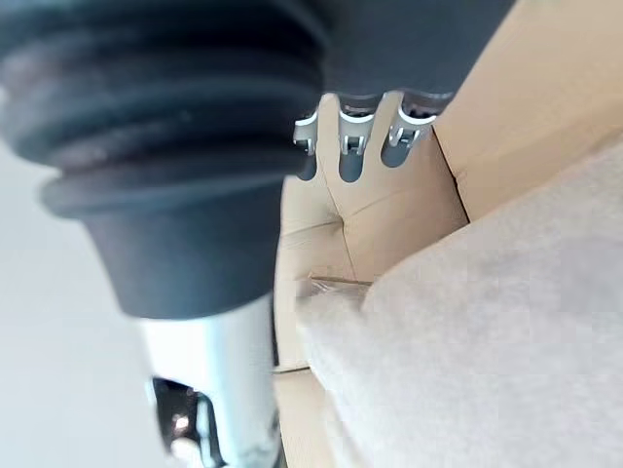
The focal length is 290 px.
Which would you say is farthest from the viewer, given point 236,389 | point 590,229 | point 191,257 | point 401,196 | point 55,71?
point 401,196

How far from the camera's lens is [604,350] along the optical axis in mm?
126

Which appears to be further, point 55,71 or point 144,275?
point 144,275

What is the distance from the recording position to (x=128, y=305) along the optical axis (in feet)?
0.258

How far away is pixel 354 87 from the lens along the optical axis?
2.97 inches

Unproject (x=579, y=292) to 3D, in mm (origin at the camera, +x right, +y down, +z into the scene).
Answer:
(135, 23, 141)

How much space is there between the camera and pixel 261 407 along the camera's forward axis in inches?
4.66

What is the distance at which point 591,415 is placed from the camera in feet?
0.387

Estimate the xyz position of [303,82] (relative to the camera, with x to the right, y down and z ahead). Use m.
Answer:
(0.000, -0.032, 0.057)

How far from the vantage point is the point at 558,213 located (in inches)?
6.36

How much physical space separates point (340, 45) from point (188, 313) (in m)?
0.075

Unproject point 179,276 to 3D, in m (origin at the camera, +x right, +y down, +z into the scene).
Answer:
(-0.030, 0.008, 0.071)

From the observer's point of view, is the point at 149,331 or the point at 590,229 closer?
the point at 149,331

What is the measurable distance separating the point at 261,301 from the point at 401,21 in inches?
3.07

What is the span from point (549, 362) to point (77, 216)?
0.190 meters

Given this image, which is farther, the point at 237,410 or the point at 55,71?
the point at 237,410

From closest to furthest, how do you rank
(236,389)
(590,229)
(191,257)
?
(191,257) → (236,389) → (590,229)

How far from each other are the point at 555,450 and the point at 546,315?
60 mm

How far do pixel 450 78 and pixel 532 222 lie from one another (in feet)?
0.453

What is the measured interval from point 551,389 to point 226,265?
156 mm

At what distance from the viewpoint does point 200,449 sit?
115 mm

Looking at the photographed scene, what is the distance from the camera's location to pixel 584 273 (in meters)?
0.144

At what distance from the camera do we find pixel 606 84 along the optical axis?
20.6 cm
